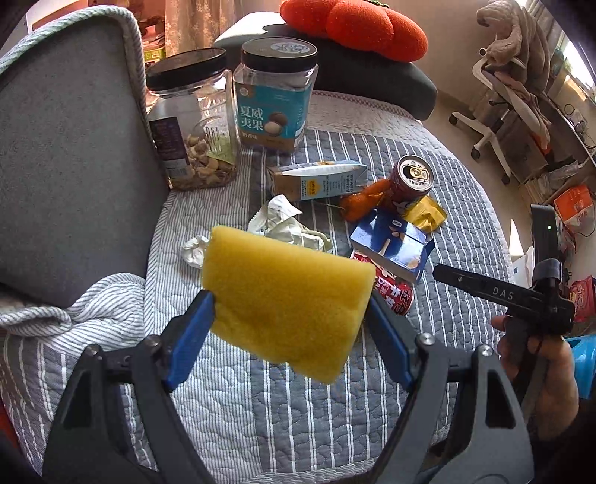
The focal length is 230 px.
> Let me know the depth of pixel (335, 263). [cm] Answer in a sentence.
Along the camera's viewing axis, pixel (335, 263) is 9.5 cm out.
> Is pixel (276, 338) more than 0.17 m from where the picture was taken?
nope
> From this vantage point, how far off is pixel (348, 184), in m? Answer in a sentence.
The distance between the lens and pixel (348, 184) is 0.270 m.
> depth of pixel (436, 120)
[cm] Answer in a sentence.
Pixel (436, 120) appears at a camera distance of 103.8 cm.
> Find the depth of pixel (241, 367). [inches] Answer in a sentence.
From the lens, pixel (241, 367) is about 7.8 in away.
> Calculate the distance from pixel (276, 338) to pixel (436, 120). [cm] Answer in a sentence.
Going straight from pixel (276, 338) to pixel (436, 120) covers 149.4 cm.
